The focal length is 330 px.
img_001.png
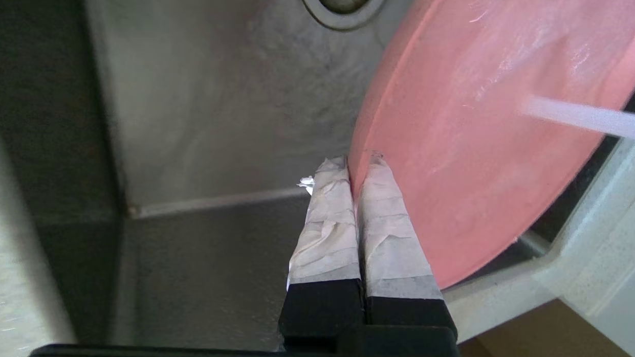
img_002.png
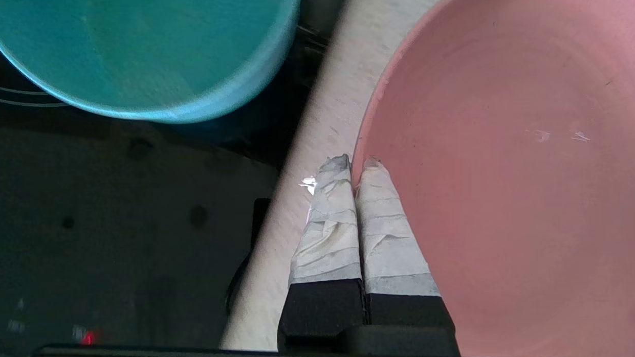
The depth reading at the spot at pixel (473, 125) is 185 millimeters.
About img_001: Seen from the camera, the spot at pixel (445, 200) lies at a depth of 178 millimeters.
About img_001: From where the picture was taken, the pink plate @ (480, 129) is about 169 millimeters away.
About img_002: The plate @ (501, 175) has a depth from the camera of 192 millimeters.
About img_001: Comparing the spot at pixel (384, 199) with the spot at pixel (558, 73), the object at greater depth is the spot at pixel (558, 73).
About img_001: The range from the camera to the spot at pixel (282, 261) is 359 millimeters.
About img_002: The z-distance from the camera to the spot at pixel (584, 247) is 195 millimeters.
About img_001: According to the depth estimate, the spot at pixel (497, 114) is 168 millimeters from the camera.
